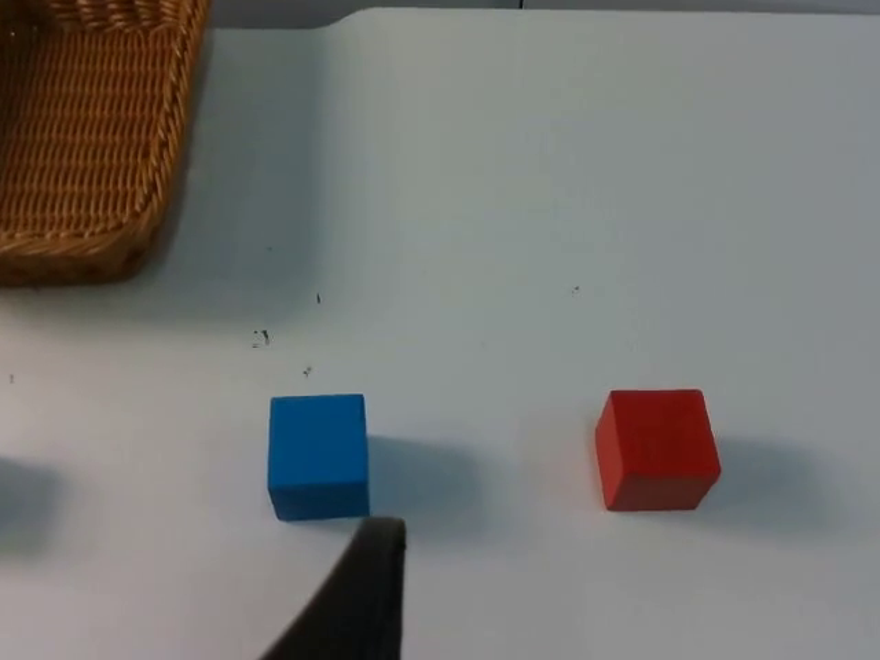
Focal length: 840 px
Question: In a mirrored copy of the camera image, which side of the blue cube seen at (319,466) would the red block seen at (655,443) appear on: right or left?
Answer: left

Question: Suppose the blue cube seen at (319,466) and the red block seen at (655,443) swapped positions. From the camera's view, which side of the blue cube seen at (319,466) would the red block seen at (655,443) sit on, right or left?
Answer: left

